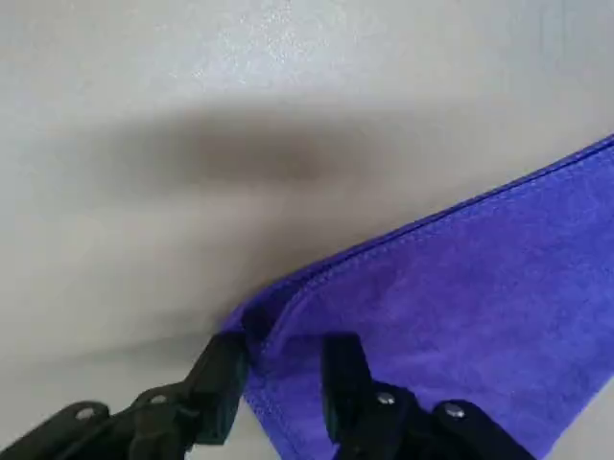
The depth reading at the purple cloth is eighteen centimetres.
